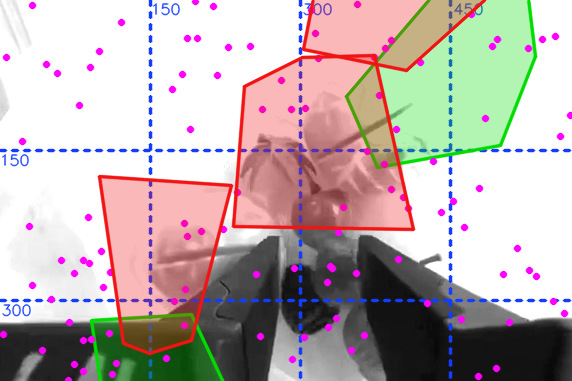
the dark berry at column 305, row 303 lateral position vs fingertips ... 0.5 cm to the left
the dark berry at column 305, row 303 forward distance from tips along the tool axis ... 1.1 cm
